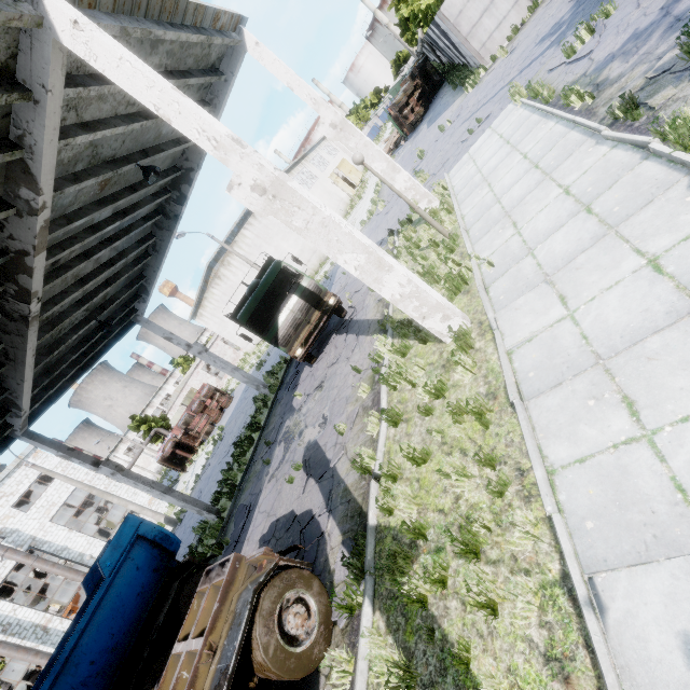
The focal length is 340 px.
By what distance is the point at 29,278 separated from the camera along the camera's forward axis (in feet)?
24.3

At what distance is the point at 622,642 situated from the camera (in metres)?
2.59

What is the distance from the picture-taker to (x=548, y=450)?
3.92m

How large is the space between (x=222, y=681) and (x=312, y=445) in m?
5.91

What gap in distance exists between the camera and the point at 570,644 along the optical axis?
2.84 m

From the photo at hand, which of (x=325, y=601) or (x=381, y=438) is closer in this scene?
(x=325, y=601)

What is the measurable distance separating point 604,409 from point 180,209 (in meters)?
14.6

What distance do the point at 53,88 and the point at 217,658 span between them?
843cm

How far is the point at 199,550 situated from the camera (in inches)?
545

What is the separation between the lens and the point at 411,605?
14.1 ft

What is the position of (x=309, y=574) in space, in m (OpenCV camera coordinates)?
(-0.55, 3.63, 5.46)

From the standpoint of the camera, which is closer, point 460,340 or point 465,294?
point 460,340

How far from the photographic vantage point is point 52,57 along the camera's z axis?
4.81 m

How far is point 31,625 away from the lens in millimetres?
21328

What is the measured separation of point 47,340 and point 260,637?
461 inches

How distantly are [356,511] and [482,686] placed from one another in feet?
11.3

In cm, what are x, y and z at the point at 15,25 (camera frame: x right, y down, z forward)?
(-408, -396, 427)

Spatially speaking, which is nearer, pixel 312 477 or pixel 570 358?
pixel 570 358

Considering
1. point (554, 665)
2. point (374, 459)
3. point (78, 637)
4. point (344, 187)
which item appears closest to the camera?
point (554, 665)

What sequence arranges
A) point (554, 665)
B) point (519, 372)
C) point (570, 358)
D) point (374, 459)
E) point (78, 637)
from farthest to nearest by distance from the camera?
point (78, 637)
point (374, 459)
point (519, 372)
point (570, 358)
point (554, 665)

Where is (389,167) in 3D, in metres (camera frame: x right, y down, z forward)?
(1.48, -5.85, 11.38)

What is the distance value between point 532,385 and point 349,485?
4147mm

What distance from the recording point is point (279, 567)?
5.71m
